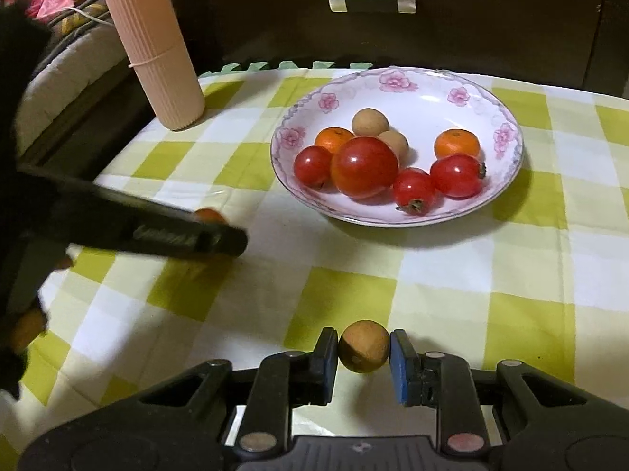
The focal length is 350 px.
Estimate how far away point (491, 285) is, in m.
0.20
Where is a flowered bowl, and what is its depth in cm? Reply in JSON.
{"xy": [422, 103], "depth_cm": 28.5}
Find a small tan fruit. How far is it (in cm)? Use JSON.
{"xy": [370, 122], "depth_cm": 25.2}
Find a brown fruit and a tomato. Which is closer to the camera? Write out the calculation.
Brown fruit: pixel (364, 342), depth ~ 13.1 cm
Tomato: pixel (364, 167), depth ~ 21.0 cm
Compare the depths: 13.1 < 21.0
Closer to the camera: brown fruit
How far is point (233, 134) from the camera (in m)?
0.31
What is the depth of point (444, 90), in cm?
27.6
